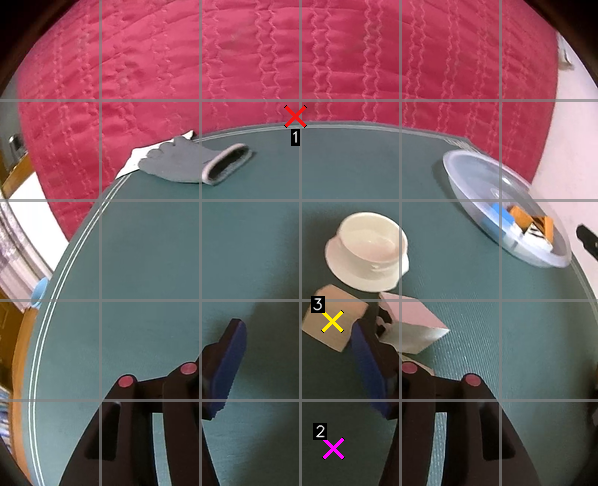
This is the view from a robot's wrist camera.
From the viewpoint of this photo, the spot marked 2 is 0.090 meters away.
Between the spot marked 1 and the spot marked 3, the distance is 0.409 meters.
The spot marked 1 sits 0.380 meters from the camera.
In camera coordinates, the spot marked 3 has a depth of 0.120 meters.
